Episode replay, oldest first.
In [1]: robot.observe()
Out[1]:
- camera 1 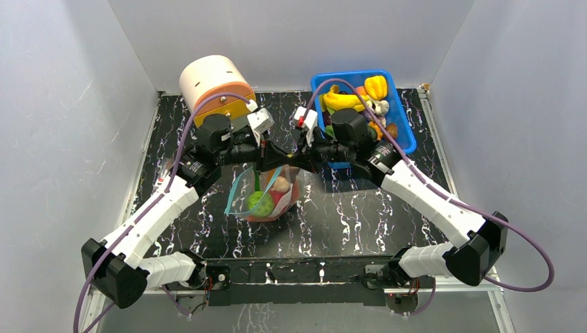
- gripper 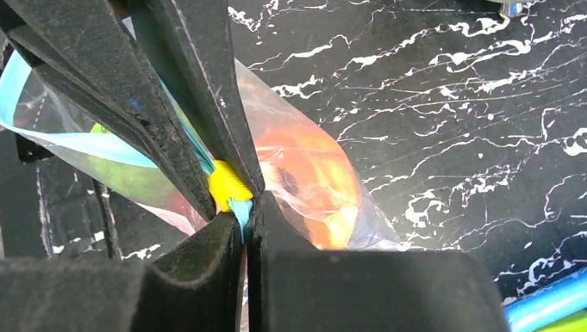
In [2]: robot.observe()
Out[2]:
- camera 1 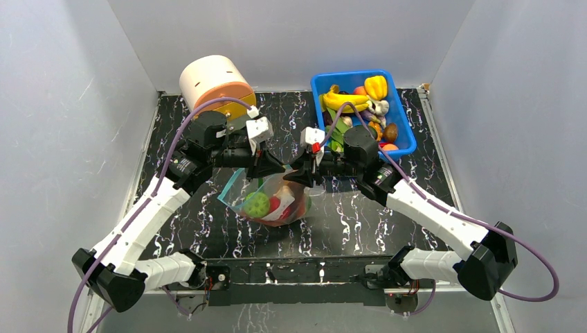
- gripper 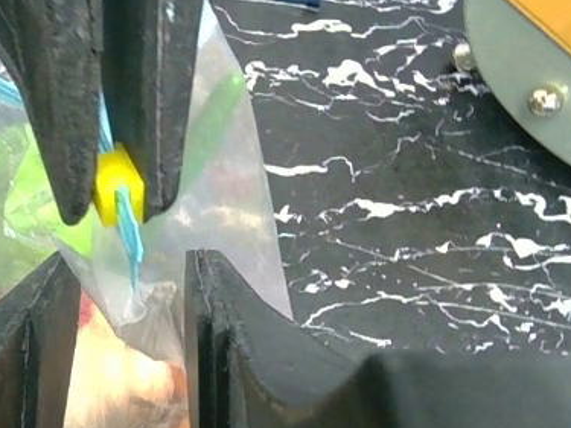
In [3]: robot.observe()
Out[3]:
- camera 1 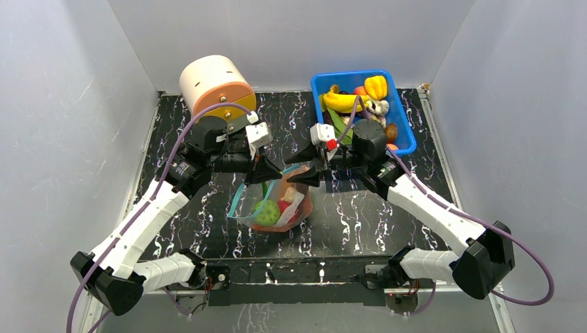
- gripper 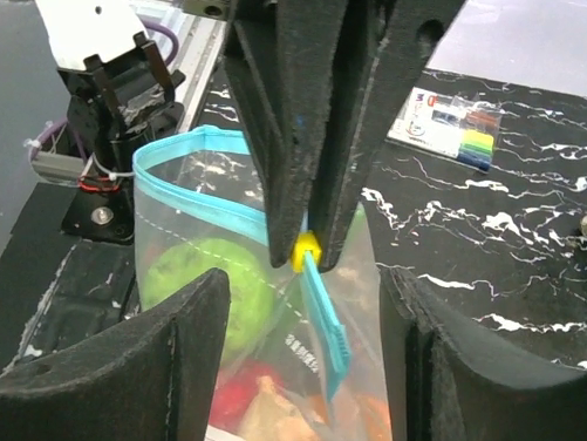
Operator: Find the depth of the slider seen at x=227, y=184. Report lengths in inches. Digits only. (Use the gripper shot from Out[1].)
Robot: 4.5
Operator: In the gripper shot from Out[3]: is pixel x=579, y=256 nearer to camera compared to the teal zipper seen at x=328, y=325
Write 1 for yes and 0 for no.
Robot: 0
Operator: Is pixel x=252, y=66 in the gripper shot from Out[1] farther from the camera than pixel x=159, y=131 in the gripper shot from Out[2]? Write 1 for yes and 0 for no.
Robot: 1
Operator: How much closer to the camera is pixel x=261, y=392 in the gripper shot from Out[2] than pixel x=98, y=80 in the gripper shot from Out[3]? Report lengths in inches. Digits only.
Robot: 13.6
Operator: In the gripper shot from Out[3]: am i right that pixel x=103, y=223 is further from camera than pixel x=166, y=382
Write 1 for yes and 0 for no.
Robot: 1
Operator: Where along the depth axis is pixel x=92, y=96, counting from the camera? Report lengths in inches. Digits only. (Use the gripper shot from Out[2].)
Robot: 4.0
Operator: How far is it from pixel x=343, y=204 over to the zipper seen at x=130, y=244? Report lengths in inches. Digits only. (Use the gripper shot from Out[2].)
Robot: 15.1
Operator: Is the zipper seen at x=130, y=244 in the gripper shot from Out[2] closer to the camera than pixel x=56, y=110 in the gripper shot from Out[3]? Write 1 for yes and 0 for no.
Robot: 1
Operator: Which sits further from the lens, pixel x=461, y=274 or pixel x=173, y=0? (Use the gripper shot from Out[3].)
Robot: pixel x=173, y=0
